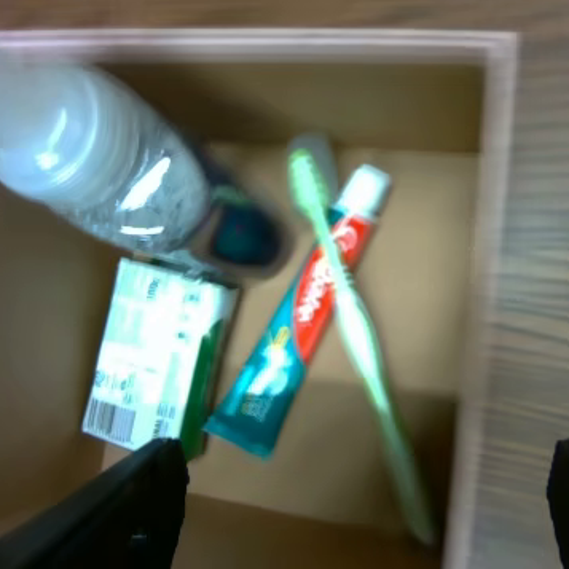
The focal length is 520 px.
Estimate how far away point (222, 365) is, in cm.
26.0
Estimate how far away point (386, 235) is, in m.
0.254
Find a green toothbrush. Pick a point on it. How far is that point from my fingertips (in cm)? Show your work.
Where the fingertips would meet: at (357, 469), depth ~ 9.5 cm
Green toothbrush: at (308, 185), depth ~ 23.3 cm
Ahead = object depth - fingertip depth = 23.3 - 9.5 = 13.8 cm
Right of the fingertips ~ -2.3 cm
Down from the fingertips ~ -7.7 cm
Straight-line distance = sqrt(ahead**2 + right**2 + down**2) = sqrt(13.8**2 + (-2.3)**2 + (-7.7)**2) = 16.0 cm
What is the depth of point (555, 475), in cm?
9.2
